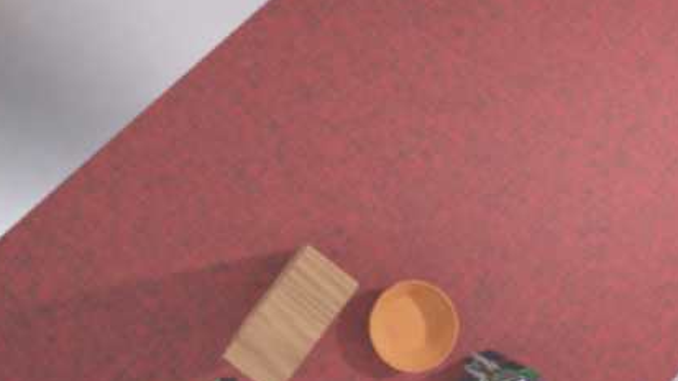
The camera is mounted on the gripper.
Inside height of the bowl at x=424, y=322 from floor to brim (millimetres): 26
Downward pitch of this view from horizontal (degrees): 79
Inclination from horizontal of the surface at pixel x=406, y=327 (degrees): 0
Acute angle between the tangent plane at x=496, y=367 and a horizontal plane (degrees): 90
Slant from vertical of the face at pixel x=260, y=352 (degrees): 90
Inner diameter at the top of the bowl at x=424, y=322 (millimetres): 111
